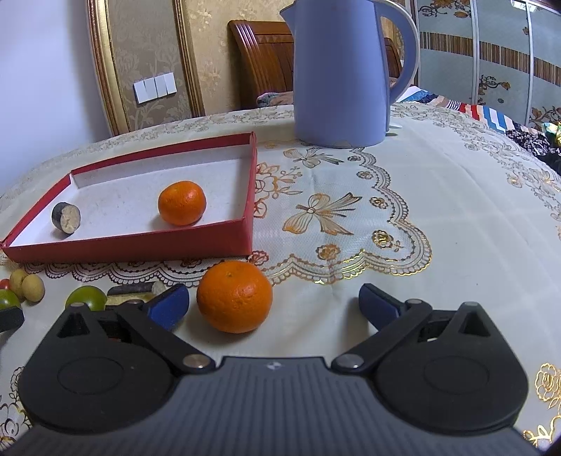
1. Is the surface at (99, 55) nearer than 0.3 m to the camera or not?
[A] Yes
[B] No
B
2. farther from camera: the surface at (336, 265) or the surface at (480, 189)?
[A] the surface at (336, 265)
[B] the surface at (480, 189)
B
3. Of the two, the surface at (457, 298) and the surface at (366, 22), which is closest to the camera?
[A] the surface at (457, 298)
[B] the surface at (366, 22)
A
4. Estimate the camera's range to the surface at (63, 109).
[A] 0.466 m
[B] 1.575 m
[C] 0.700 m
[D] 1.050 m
C
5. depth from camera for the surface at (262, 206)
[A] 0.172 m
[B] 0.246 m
B
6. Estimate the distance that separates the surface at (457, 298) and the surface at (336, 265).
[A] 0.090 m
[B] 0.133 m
A
